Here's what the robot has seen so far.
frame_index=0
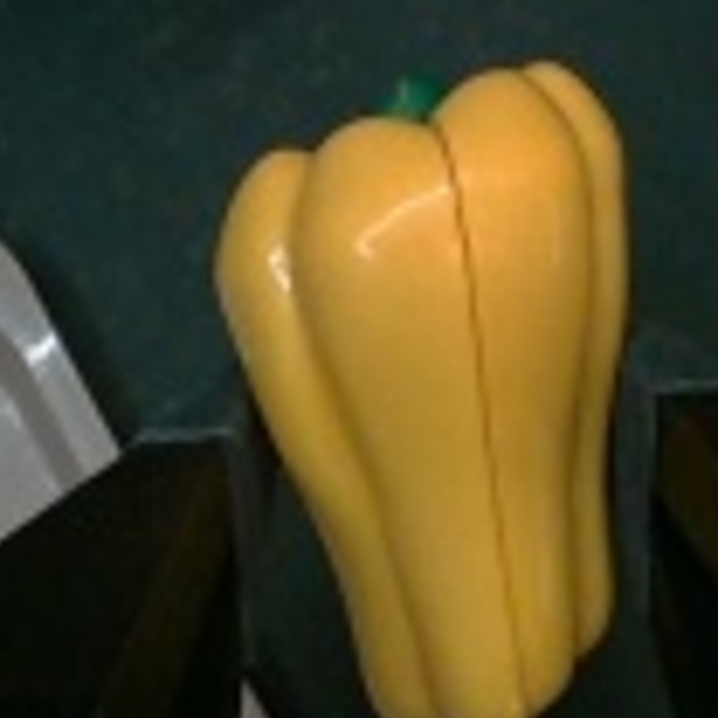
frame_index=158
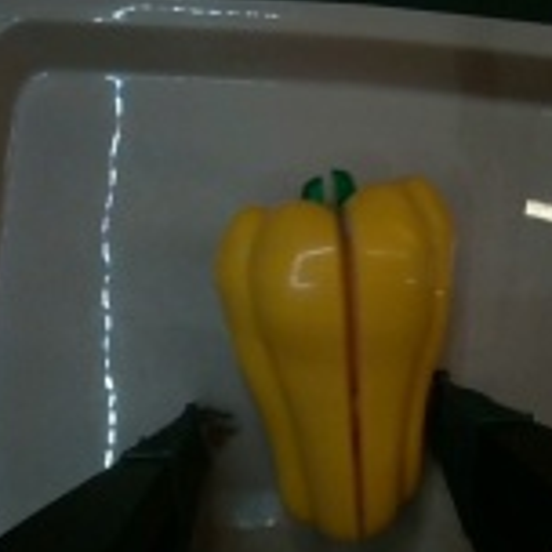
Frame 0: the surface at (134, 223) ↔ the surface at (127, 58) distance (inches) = 1.0
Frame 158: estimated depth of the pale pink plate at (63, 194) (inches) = 6.1
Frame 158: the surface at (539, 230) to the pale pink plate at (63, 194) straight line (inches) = 4.9
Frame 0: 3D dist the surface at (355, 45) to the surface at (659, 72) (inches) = 2.2
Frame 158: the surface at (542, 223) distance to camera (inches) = 5.7
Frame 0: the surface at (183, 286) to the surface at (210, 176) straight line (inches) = 0.6
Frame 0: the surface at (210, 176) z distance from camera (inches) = 7.9
